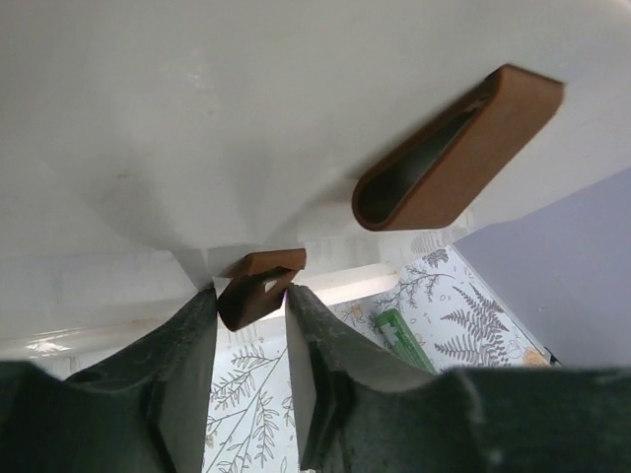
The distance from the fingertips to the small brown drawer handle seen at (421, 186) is 88 millimeters.
